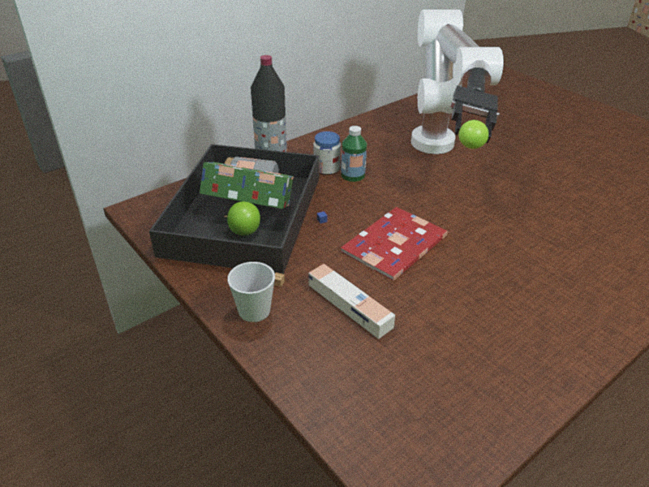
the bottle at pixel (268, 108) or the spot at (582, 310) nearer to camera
The spot at (582, 310).

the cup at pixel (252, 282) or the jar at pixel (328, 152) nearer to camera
The cup.

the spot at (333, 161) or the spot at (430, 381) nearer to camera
The spot at (430, 381).

